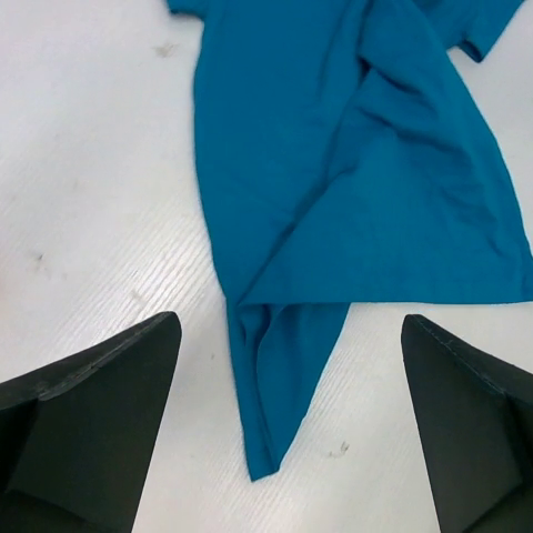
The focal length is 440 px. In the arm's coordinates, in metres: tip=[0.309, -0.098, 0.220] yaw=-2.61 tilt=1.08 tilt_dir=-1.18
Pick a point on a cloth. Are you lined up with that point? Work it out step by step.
Cloth: at (353, 180)
Where the gripper would land if lowered straight down: (237, 339)
Offset right in the picture ≈ 0.084 m
Offset up in the picture ≈ 0.126 m
Picture right, in the arm's axes = (cos(yaw), sin(yaw)) = (cos(-2.61), sin(-2.61)) = (-0.862, -0.507)
Picture up, in the arm's axes = (-sin(yaw), cos(yaw)) = (0.507, -0.862)
Move = offset right · picture right + offset up · picture up = 0.084 · (-0.862, -0.507) + 0.126 · (0.507, -0.862) = (-0.009, -0.151) m
New position = tip + move = (0.309, -0.098) + (-0.009, -0.151) = (0.300, -0.249) m
Length of the move = √((-0.009)² + (-0.151)²) = 0.151 m
Lined up (within 0.02 m)? 0.151 ≥ 0.02, so no
